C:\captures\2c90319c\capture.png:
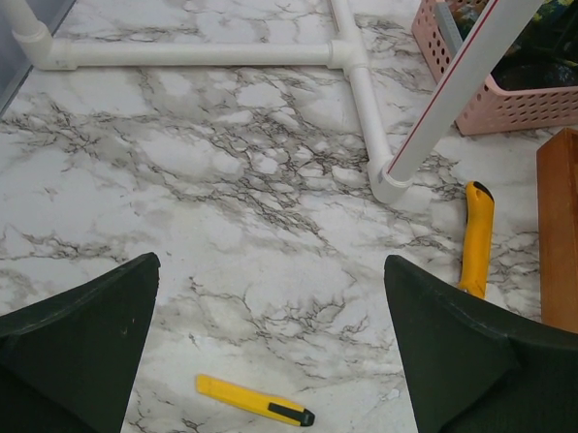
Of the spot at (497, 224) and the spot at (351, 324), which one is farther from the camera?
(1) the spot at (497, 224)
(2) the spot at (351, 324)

(1)

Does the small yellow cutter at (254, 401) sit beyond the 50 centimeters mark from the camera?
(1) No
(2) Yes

(1)

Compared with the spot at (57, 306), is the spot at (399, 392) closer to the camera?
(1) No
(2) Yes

(1)

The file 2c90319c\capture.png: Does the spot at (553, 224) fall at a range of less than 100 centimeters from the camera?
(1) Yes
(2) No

(1)

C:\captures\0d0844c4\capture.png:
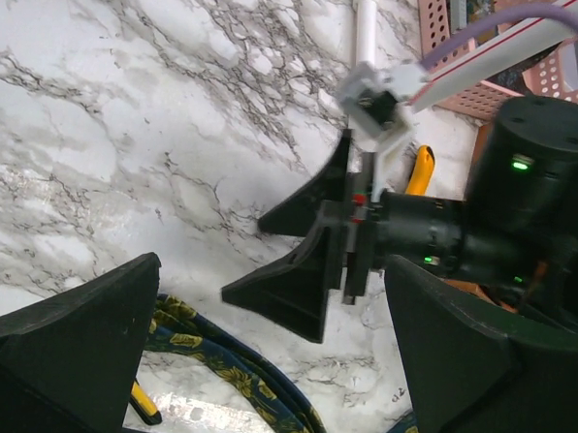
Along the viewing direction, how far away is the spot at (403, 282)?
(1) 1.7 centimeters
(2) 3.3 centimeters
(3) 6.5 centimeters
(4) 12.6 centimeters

(4)

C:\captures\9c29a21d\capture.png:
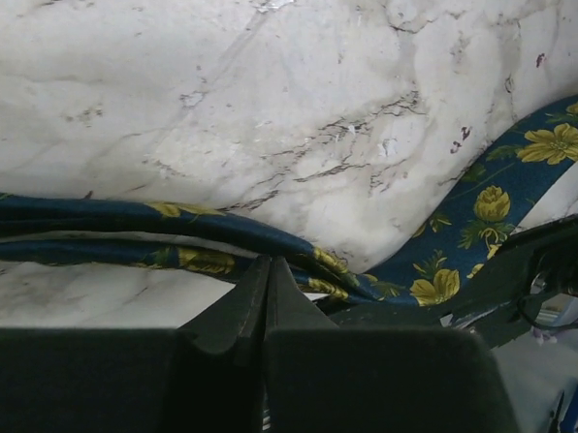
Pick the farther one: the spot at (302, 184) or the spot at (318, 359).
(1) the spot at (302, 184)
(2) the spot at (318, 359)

(1)

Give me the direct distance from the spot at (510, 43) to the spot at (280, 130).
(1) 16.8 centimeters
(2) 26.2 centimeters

(1)

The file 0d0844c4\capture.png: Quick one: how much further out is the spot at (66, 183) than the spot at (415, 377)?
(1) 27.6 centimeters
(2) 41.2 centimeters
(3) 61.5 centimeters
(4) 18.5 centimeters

(4)

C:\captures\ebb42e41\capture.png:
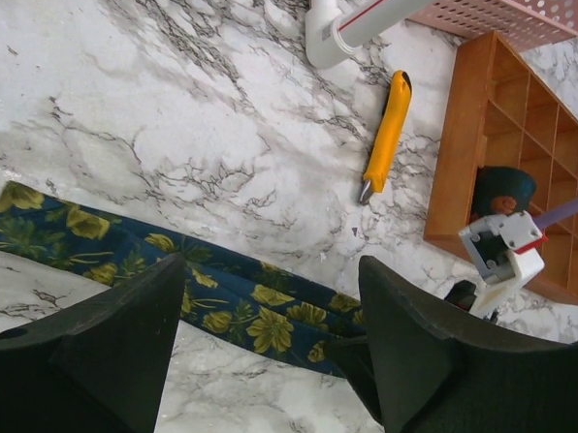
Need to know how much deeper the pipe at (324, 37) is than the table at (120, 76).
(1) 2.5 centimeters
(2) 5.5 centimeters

(2)

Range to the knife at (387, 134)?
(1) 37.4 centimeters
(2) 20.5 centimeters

(1)

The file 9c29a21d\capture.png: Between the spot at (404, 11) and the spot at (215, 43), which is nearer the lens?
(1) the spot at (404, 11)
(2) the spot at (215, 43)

(2)

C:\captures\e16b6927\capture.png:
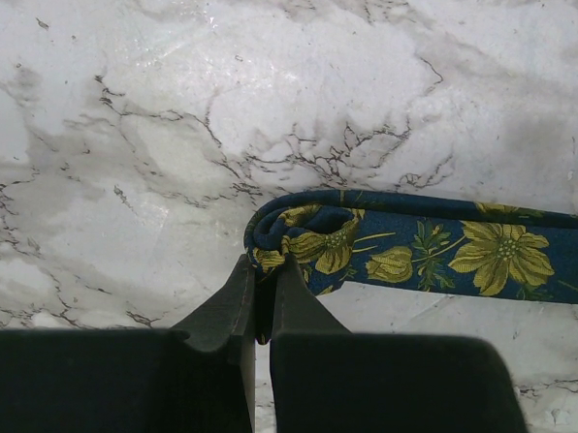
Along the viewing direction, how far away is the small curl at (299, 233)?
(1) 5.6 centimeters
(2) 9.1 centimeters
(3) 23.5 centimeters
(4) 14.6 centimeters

(4)

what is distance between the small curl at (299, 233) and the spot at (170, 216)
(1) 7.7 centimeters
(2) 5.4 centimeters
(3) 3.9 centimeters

(1)

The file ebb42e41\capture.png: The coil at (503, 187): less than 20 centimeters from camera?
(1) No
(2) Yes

(1)

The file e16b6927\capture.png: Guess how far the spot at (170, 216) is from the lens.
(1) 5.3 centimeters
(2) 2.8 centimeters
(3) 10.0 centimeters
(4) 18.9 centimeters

(4)

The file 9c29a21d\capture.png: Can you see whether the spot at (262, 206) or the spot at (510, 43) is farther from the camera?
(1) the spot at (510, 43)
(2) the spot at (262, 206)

(1)

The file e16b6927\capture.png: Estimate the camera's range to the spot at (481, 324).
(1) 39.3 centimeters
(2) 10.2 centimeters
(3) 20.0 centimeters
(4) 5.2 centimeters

(3)

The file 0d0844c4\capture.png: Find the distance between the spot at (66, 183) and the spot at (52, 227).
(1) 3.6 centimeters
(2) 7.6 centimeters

(1)

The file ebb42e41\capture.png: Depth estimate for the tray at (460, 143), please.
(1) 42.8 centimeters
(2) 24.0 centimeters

(1)

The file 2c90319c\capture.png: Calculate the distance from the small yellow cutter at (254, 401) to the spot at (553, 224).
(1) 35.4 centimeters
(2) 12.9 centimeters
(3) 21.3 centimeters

(1)

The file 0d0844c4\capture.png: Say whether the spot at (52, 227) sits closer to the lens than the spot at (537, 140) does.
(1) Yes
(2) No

(2)

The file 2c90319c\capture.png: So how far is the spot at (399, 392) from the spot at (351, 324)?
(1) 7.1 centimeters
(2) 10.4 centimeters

(1)

